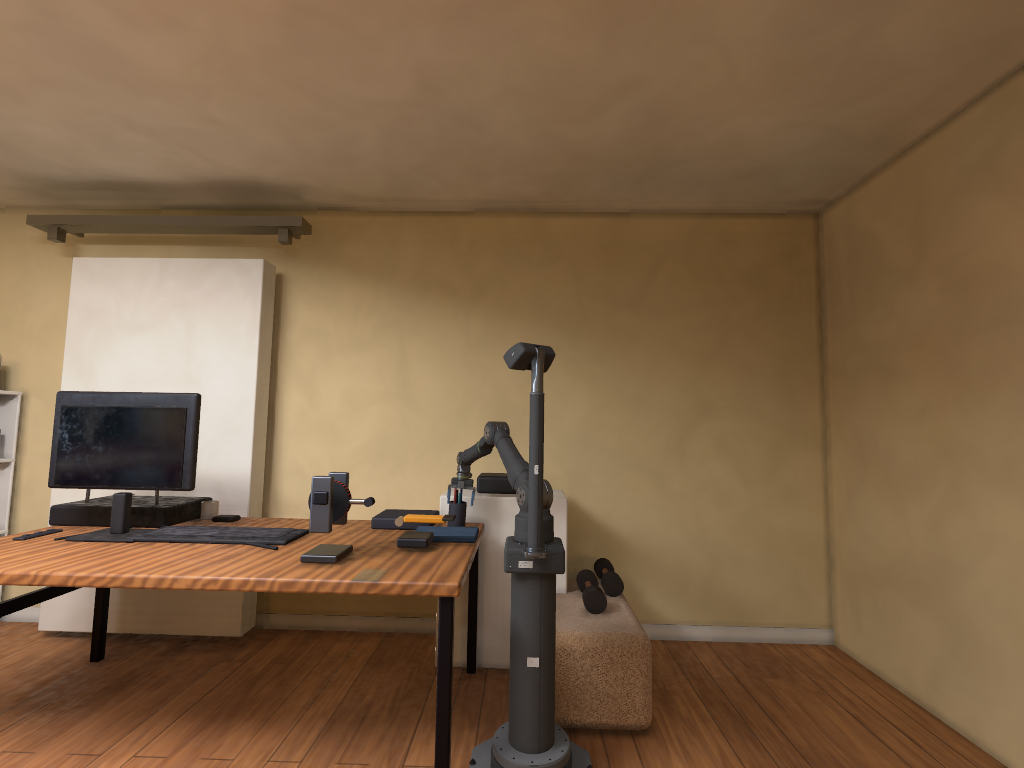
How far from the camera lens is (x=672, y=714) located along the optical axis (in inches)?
88.22

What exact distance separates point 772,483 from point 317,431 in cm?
289.9

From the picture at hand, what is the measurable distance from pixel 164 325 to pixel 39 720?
200.4 centimetres

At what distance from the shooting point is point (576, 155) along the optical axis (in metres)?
2.593

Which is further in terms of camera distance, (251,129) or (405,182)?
(405,182)

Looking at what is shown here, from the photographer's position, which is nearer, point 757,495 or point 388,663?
point 388,663

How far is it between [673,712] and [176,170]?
3826mm

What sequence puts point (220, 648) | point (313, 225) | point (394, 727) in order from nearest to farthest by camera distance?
point (394, 727), point (220, 648), point (313, 225)

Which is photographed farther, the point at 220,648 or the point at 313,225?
the point at 313,225

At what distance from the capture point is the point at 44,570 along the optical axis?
1.715 meters

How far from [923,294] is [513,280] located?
2.158 meters

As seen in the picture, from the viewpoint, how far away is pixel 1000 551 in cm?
196.6

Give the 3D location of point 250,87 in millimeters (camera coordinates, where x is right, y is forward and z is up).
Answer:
(-1112, 2109, 1260)

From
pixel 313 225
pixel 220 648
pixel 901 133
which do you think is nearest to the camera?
pixel 901 133

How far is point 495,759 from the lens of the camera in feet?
5.804

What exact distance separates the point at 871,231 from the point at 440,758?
127.00 inches

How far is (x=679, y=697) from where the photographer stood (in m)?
2.384

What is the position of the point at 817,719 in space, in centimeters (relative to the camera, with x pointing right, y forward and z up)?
(136.8, 222.2, -150.2)

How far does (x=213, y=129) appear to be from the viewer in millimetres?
2418

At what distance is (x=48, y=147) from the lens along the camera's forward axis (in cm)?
260.5

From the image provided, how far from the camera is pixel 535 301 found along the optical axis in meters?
3.233

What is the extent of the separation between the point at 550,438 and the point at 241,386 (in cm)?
190.2

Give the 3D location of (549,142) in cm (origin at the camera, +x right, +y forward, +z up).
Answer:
(18.7, 247.9, 120.7)
